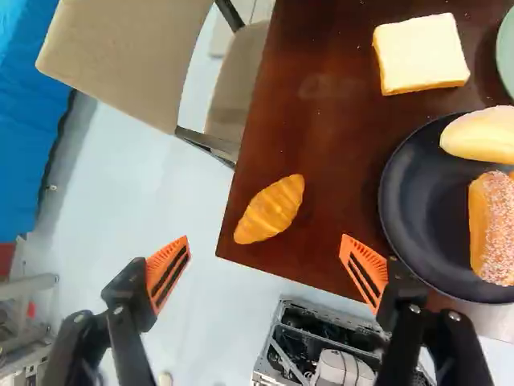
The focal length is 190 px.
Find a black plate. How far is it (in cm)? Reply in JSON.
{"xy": [410, 218], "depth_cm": 27.2}
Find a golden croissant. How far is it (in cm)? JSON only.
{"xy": [271, 211], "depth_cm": 28.0}
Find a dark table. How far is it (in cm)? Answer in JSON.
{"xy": [322, 137], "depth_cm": 31.6}
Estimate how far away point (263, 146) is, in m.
0.338
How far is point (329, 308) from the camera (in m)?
0.988
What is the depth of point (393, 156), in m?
0.278
